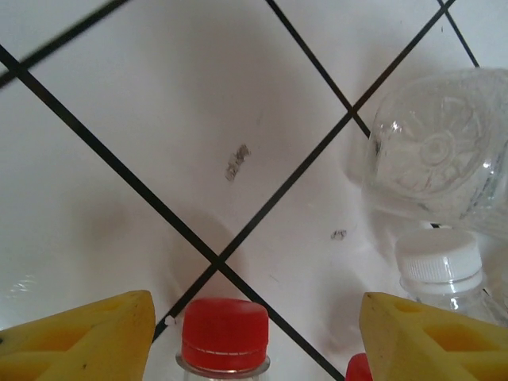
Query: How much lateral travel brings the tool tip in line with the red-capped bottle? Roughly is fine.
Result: Something like 1 centimetre left.
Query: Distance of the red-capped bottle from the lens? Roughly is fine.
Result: Estimated at 10 centimetres.
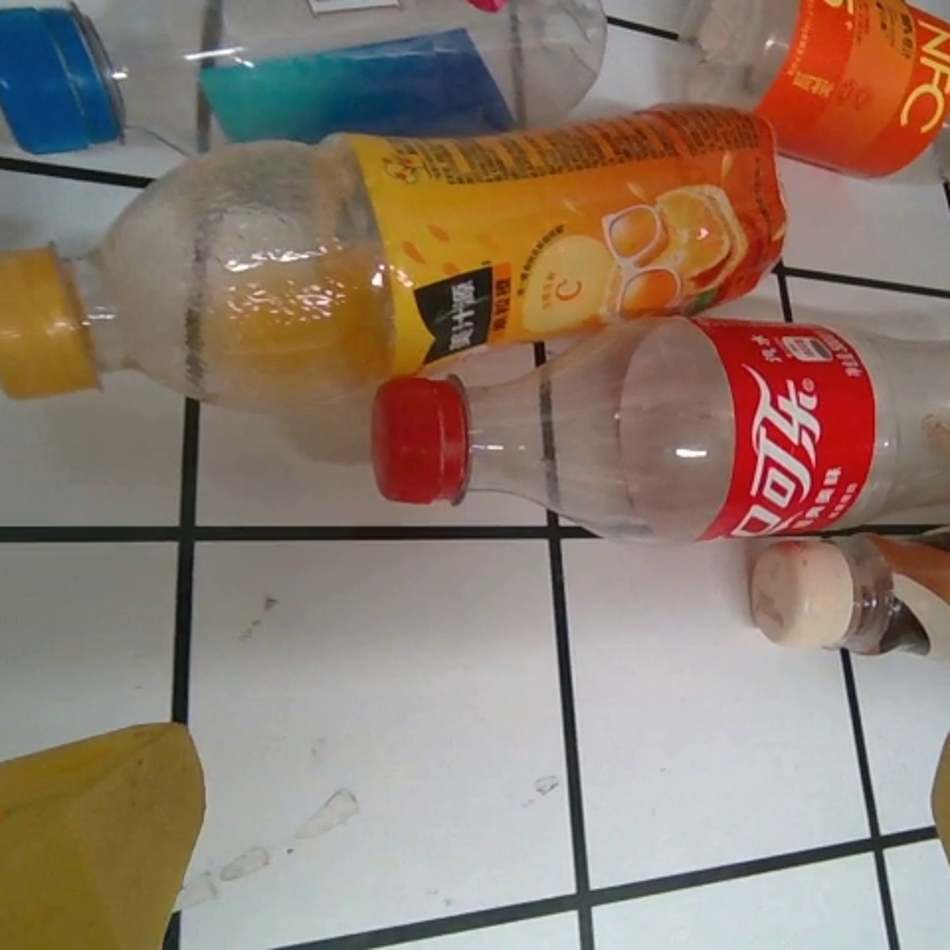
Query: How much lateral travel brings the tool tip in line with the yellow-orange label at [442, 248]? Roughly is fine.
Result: Something like 3 centimetres left.
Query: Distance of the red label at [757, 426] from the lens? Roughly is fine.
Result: Estimated at 19 centimetres.
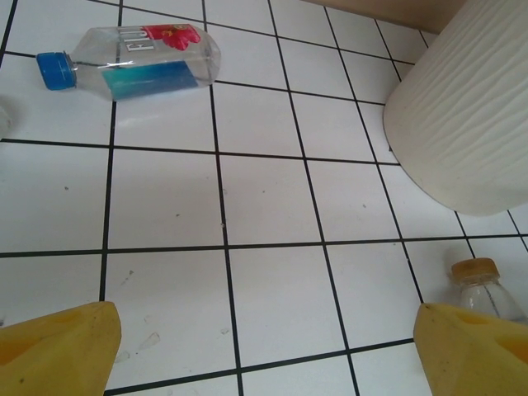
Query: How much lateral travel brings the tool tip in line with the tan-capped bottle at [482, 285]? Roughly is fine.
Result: Something like 22 centimetres right.
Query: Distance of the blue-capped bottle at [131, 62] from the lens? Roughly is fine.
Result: Estimated at 30 centimetres.
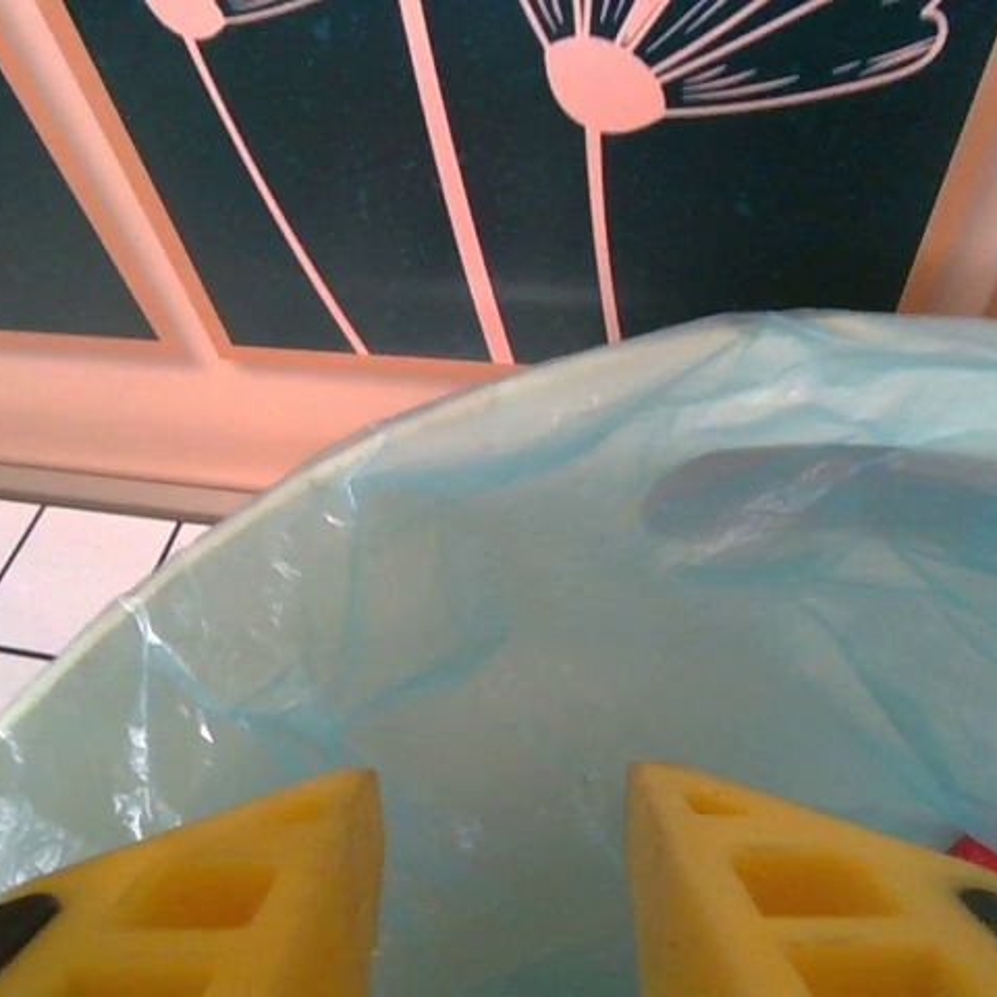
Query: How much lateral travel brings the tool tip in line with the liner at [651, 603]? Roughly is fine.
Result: Something like 3 centimetres right.
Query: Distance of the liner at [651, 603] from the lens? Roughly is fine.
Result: Estimated at 17 centimetres.
